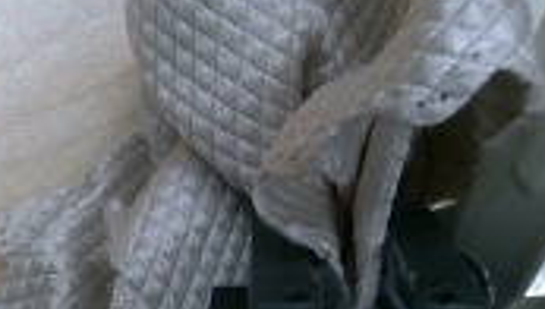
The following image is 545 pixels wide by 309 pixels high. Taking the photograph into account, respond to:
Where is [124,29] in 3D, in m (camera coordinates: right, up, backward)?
(-0.029, 0.024, -0.136)

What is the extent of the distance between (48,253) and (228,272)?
0.086 feet

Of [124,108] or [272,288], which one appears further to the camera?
[124,108]

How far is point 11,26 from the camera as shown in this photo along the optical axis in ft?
0.42

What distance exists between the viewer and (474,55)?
71 mm

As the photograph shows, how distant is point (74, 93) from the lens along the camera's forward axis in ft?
0.42

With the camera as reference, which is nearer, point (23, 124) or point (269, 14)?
point (269, 14)

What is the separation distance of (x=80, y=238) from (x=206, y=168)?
0.070ft

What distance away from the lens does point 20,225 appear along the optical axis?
0.368 ft

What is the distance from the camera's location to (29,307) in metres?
0.10

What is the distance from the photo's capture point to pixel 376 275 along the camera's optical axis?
0.283 feet

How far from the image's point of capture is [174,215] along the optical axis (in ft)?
0.33

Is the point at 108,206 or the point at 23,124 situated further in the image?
the point at 23,124

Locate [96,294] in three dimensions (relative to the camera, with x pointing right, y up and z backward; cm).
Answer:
(-2.6, -2.1, -10.0)

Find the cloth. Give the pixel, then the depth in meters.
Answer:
(281,36), 0.095 meters

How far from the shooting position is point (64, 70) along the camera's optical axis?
0.13 m

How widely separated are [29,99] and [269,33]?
0.05 m
